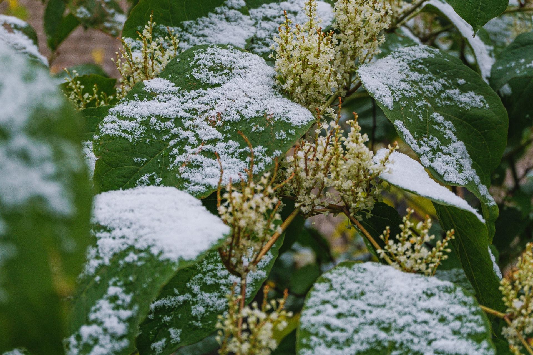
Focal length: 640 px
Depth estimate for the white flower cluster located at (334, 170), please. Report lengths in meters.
0.361 meters
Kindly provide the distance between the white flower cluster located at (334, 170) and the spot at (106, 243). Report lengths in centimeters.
13.0 centimeters
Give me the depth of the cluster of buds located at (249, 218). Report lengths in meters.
0.321 meters
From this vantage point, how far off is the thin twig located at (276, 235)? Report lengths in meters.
0.351 meters
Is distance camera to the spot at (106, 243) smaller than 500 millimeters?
Yep
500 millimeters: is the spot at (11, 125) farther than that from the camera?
Nope
